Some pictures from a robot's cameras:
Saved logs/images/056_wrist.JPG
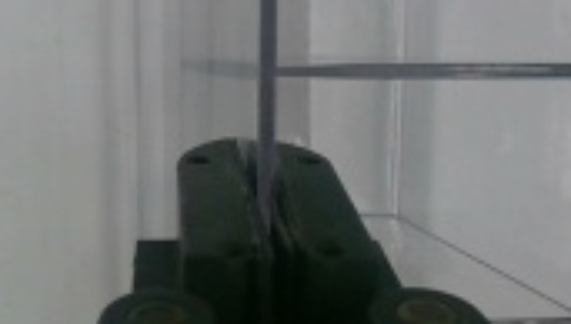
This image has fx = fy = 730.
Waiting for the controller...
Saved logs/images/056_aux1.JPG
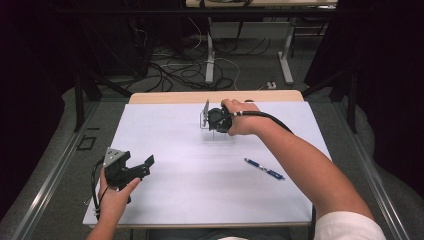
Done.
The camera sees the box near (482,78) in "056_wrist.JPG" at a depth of 23.8 cm.
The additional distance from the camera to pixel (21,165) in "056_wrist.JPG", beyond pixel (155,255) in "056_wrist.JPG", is 9.2 cm.
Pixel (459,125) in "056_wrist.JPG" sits 24.8 cm from the camera.
